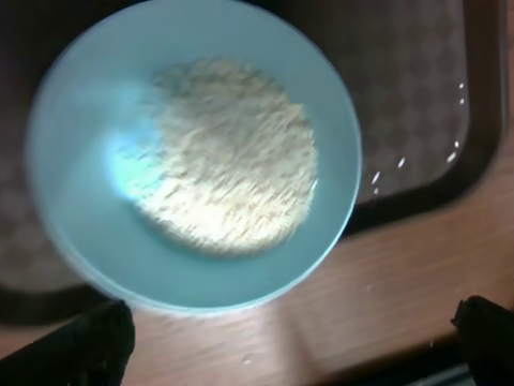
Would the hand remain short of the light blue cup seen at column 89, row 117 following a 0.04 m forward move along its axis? Yes
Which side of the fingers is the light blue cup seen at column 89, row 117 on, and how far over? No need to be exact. 8 cm left
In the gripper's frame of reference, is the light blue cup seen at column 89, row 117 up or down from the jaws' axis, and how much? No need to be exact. 4 cm up
